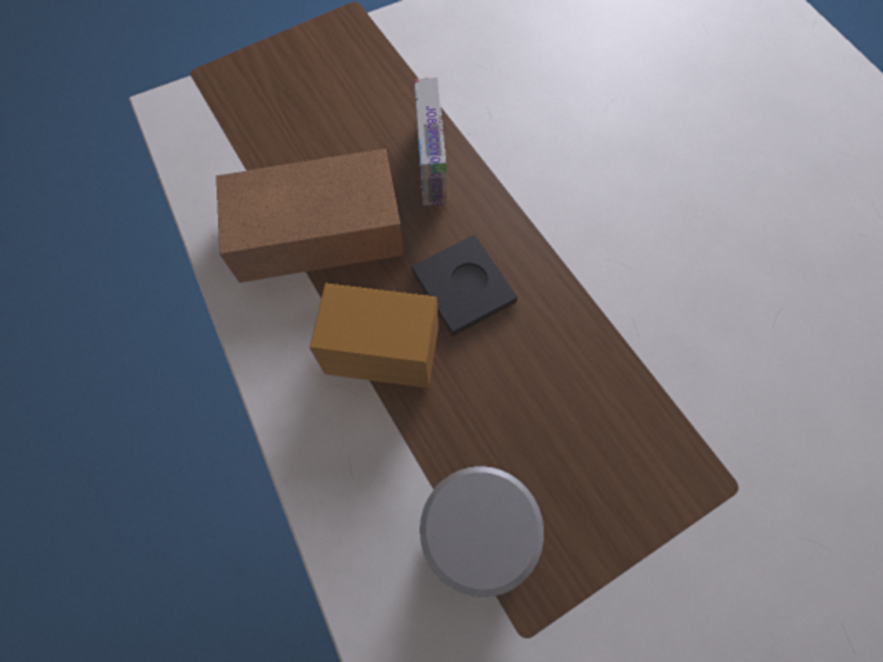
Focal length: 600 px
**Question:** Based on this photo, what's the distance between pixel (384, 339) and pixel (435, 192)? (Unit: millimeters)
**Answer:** 174 millimeters

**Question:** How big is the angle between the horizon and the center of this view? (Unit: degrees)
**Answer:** 67°

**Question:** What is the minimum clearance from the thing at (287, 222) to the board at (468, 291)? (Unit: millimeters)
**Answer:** 19 millimeters

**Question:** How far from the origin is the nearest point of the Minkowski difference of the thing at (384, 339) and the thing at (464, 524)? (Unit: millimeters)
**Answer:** 90 millimeters

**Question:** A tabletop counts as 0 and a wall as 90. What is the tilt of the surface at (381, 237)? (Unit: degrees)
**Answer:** 90°

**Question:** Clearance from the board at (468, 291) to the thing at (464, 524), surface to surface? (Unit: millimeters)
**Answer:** 132 millimeters

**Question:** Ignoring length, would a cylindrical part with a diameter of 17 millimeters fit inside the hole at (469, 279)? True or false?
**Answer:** true

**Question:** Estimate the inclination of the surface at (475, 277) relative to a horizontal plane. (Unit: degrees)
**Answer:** 1°

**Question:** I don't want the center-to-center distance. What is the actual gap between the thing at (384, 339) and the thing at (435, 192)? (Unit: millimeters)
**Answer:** 125 millimeters

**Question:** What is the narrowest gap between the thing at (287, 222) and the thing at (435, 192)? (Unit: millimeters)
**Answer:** 26 millimeters

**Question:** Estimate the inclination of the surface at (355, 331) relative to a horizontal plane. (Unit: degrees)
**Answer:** 0°

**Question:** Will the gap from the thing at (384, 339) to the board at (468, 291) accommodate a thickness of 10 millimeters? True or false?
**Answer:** false

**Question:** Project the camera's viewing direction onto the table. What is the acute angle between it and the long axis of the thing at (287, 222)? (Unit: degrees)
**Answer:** 81°

